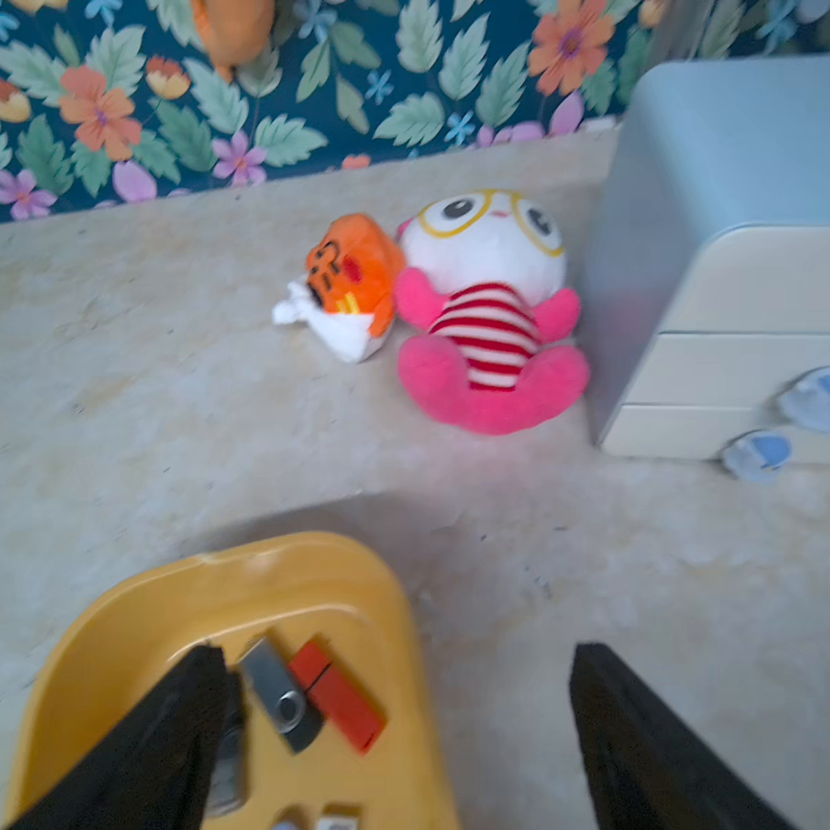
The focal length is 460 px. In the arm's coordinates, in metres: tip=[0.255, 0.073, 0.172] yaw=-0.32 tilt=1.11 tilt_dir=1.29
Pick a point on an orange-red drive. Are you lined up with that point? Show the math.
Orange-red drive: pixel (329, 687)
Going straight down, the gripper lands at: (408, 737)
Offset right in the picture ≈ -0.039 m
Offset up in the picture ≈ 0.019 m
Picture right, in the arm's axes = (cos(yaw), sin(yaw)) = (cos(-0.32), sin(-0.32)) = (0.949, -0.315)
Picture up, in the arm's axes = (-sin(yaw), cos(yaw)) = (0.315, 0.949)
Move = offset right × picture right + offset up × picture up = -0.039 × (0.949, -0.315) + 0.019 × (0.315, 0.949) = (-0.031, 0.030) m
Target = tip + move = (0.255, 0.073) + (-0.031, 0.030) = (0.224, 0.103) m
Distance to move = √((-0.031)² + 0.030²) = 0.043 m
Lined up (within 0.02 m)? 0.043 ≥ 0.02, so no
